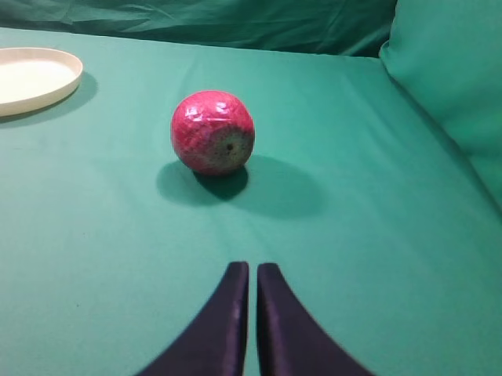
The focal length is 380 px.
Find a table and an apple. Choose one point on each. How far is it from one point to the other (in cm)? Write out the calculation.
Table: pixel (329, 259), depth ≈ 29.0 cm
Apple: pixel (212, 130), depth ≈ 31.1 cm
Gap in the image plane ≈ 13.5 cm
Depth gap = 31.1 − 29.0 = 2.1 cm
Total distance = √(gap in the image plane² + depth gap²) = √(13.5² + 2.1²) = 13.7 cm
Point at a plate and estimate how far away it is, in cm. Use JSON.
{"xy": [63, 74], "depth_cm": 49.6}
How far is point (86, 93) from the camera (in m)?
0.48
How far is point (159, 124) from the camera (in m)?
0.43
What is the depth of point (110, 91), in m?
0.48
